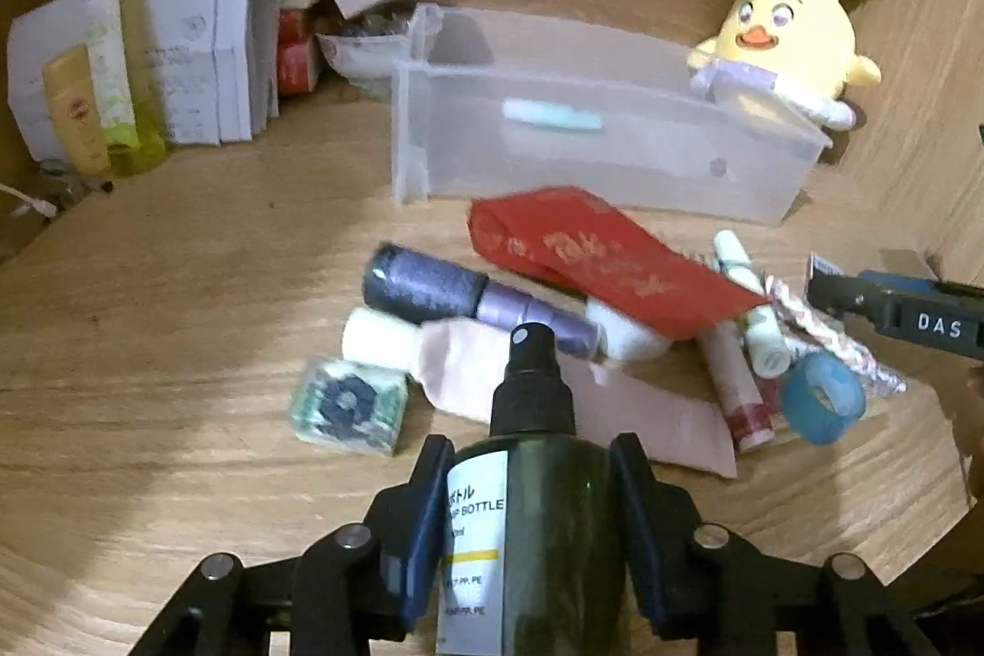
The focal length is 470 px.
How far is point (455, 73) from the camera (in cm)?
18.4
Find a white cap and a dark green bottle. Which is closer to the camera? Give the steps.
White cap: pixel (374, 336), depth ≈ 15.0 cm
Dark green bottle: pixel (531, 571), depth ≈ 8.0 cm
Comparison: 8.0 < 15.0
Closer to the camera: dark green bottle
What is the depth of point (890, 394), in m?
0.198
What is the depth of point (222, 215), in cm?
20.9
